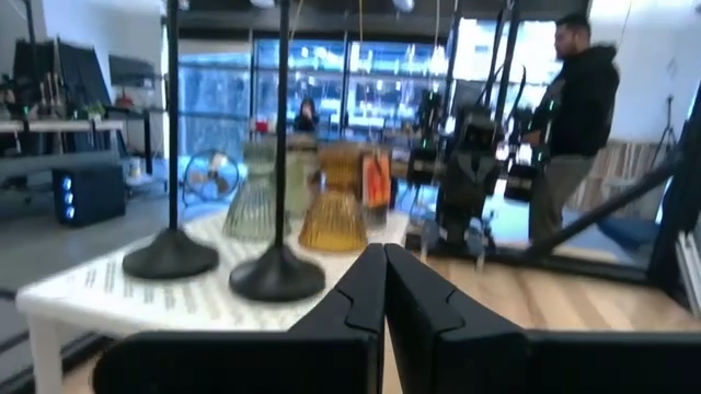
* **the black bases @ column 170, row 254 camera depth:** 0.28m
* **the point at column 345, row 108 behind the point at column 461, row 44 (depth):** 0.60m
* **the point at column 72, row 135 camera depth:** 3.29m
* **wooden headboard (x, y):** not in the image
